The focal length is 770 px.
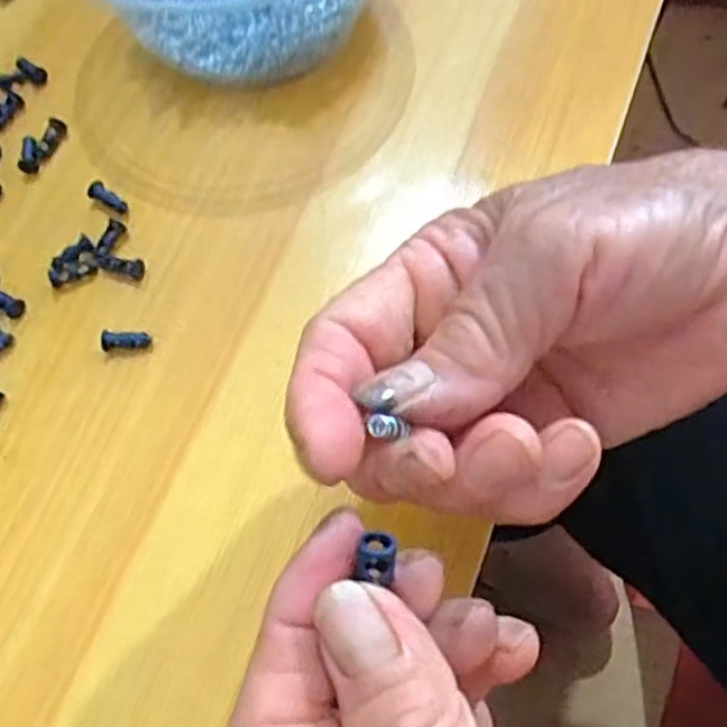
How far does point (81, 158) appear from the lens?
1.012ft

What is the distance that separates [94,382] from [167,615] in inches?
3.30

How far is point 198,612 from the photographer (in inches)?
9.06

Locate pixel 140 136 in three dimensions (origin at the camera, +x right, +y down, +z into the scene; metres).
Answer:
(-0.090, -0.092, 0.312)

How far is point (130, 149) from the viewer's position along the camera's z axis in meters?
0.31

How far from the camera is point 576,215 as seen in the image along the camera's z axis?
16.8 centimetres

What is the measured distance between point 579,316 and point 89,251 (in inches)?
7.52

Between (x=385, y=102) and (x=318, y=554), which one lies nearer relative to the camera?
(x=318, y=554)

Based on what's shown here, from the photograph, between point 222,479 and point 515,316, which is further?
point 222,479

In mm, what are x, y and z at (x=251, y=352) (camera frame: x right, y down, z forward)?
(-38, -4, 266)

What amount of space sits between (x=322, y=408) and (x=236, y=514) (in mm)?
97

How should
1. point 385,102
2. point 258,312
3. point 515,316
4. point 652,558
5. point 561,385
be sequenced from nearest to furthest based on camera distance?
1. point 515,316
2. point 561,385
3. point 258,312
4. point 385,102
5. point 652,558

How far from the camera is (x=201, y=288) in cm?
28.0

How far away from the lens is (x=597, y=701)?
0.67m

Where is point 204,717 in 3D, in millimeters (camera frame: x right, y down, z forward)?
(-45, 100, 219)

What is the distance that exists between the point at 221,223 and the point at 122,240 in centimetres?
3.7

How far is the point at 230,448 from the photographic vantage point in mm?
250

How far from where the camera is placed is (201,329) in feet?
0.89

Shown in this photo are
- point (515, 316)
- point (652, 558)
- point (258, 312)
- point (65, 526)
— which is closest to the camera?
point (515, 316)

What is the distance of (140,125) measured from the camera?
31.5 centimetres

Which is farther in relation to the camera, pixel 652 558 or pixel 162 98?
pixel 652 558

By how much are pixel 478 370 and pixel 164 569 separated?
4.89 inches

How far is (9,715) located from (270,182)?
7.80 inches
